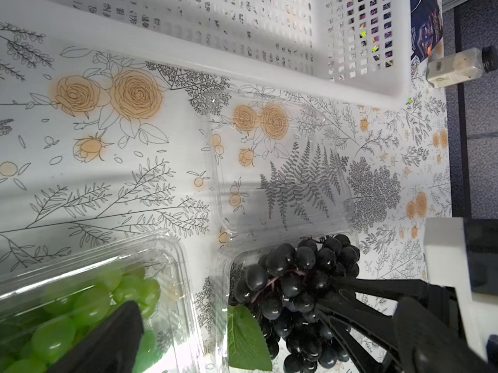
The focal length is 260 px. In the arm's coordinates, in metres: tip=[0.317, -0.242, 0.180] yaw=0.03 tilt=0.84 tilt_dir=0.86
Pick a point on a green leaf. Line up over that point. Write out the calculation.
Green leaf: pixel (246, 342)
Where the gripper would land: (153, 245)
Offset right in the picture ≈ 0.054 m
Offset up in the picture ≈ -0.065 m
Picture right, in the arm's axes = (cos(yaw), sin(yaw)) = (cos(0.03), sin(0.03)) = (1.000, 0.030)
Picture up, in the arm's axes = (-sin(yaw), cos(yaw)) = (-0.030, 1.000)
Move = offset right × picture right + offset up × picture up = 0.054 × (1.000, 0.030) + (-0.065) × (-0.030, 1.000) = (0.056, -0.063) m
Goal = tip + move = (0.317, -0.242) + (0.056, -0.063) = (0.373, -0.305) m
Distance to move = √(0.056² + (-0.063)²) = 0.084 m
Already lined up (within 0.02 m)? 0.084 ≥ 0.02, so no
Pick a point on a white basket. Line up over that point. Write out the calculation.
White basket: pixel (267, 7)
Where the gripper would land: (153, 245)
Offset right in the picture ≈ 0.111 m
Offset up in the picture ≈ 0.241 m
Picture right, in the arm's axes = (cos(yaw), sin(yaw)) = (cos(0.03), sin(0.03)) = (1.000, 0.030)
Picture up, in the arm's axes = (-sin(yaw), cos(yaw)) = (-0.030, 1.000)
Move = offset right × picture right + offset up × picture up = 0.111 × (1.000, 0.030) + 0.241 × (-0.030, 1.000) = (0.104, 0.244) m
Goal = tip + move = (0.317, -0.242) + (0.104, 0.244) = (0.421, 0.002) m
Distance to move = √(0.104² + 0.244²) = 0.265 m
Already lined up (within 0.02 m)? 0.265 ≥ 0.02, so no
